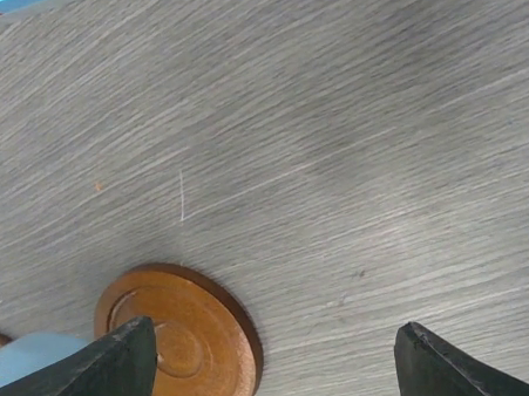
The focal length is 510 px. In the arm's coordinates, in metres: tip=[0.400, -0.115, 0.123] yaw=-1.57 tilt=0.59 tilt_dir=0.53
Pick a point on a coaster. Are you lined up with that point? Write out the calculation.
Coaster: at (209, 360)
Spot straight below the gripper: (351, 228)
Error right in the image ≈ -0.080 m
Error up in the image ≈ -0.088 m
Image right, in the arm's axes = (cos(yaw), sin(yaw)) = (cos(-1.57), sin(-1.57)) = (0.001, -1.000)
Image up, in the arm's axes = (-sin(yaw), cos(yaw)) = (1.000, 0.001)
Move = error right × image right + error up × image up = -0.080 × (0.001, -1.000) + (-0.088) × (1.000, 0.001) = (-0.088, 0.080) m
Target = tip + move = (0.400, -0.115) + (-0.088, 0.080) = (0.312, -0.035) m
Distance to move = √((-0.088)² + 0.080²) = 0.119 m
Lined up (within 0.02 m)? 0.119 ≥ 0.02, so no
